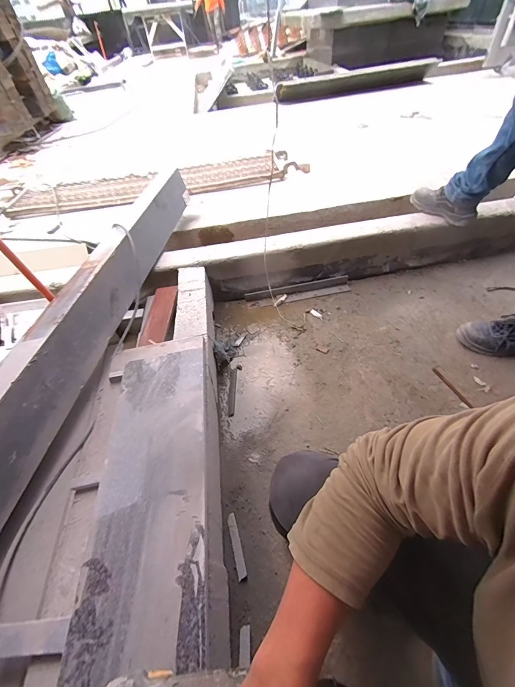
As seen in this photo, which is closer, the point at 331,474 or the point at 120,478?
the point at 331,474

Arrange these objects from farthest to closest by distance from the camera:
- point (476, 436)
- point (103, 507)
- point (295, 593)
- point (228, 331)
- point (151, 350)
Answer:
point (228, 331) → point (151, 350) → point (103, 507) → point (295, 593) → point (476, 436)

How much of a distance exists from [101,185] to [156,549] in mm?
2137

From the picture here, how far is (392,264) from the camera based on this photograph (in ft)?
4.457

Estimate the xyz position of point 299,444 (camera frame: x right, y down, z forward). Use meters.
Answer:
(0.127, 0.305, 0.902)

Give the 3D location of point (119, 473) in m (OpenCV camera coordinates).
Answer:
(-0.288, 0.272, 0.622)

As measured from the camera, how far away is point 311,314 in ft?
4.160

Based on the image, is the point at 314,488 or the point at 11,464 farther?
the point at 11,464

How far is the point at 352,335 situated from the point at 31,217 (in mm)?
1928

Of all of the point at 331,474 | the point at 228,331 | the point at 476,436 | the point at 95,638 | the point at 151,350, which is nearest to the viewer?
the point at 476,436

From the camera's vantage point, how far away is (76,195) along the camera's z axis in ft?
6.089

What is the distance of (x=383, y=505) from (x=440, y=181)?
1.909m

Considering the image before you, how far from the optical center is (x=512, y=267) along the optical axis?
1.272m

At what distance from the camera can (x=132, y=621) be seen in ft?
1.518

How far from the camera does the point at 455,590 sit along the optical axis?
338mm

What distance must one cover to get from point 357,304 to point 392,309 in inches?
5.61

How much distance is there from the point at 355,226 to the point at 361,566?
1.227m

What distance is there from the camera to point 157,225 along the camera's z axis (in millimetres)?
1241

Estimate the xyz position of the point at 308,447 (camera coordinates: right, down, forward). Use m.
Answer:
(0.152, 0.311, 0.894)

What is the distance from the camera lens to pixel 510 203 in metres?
1.253

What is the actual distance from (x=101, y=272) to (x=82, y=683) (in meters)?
0.902

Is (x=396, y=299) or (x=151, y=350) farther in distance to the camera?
(x=396, y=299)

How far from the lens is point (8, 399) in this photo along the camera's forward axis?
2.095ft
